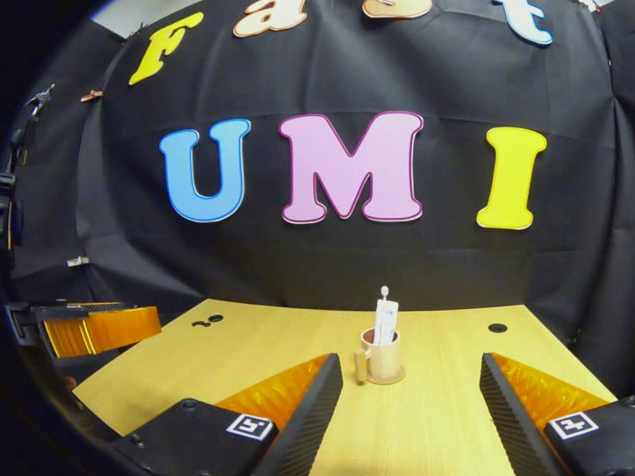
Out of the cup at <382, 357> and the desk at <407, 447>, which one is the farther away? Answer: The cup
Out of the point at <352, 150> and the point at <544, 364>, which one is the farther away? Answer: The point at <352, 150>
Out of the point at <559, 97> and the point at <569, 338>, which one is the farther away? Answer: The point at <569, 338>
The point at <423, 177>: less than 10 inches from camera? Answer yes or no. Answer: No
